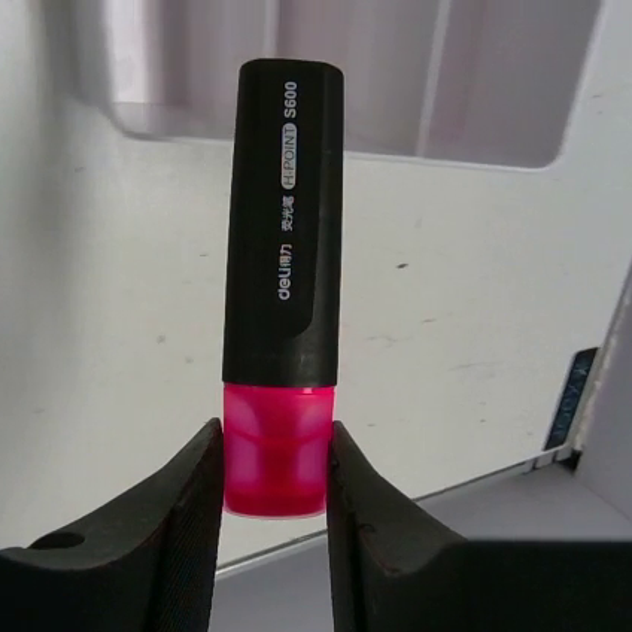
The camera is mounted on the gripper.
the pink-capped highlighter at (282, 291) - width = 27 mm
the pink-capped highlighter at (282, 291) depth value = 136 mm
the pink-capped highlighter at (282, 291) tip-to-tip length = 106 mm
